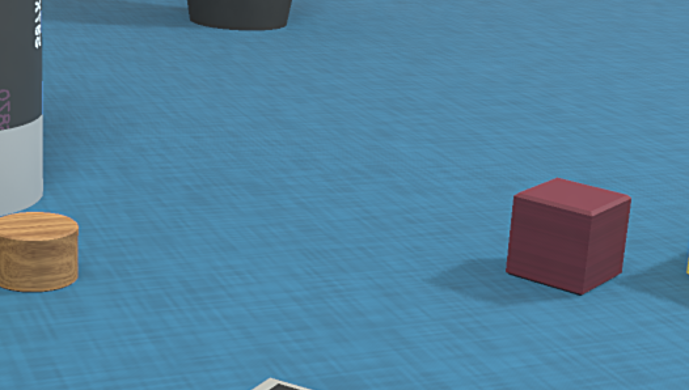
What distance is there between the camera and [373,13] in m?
1.221

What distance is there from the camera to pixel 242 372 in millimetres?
471

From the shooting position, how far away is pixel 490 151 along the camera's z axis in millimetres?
782

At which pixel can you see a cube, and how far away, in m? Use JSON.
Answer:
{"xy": [567, 234], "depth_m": 0.559}

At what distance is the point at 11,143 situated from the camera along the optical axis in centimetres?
61.1

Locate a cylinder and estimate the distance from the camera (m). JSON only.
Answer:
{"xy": [34, 251], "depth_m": 0.524}

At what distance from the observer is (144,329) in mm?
502

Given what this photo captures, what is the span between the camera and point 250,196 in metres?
0.667
